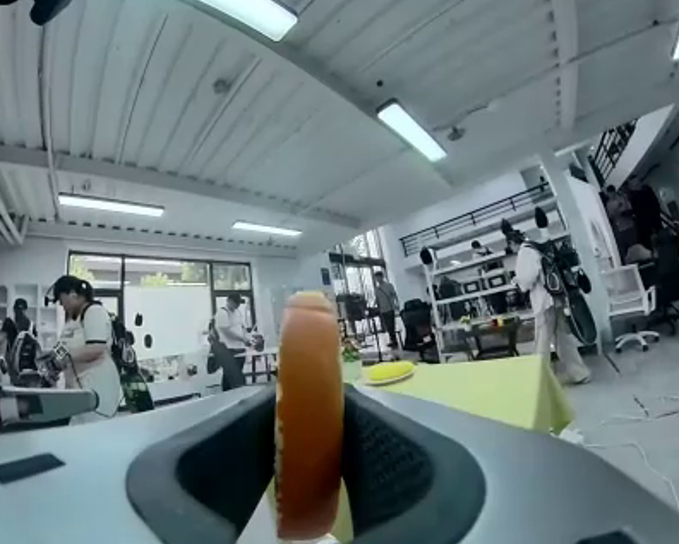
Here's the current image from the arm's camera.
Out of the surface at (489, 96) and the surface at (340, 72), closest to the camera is the surface at (340, 72).
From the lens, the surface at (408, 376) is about 0.88 m away.
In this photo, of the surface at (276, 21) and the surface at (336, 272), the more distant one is the surface at (336, 272).
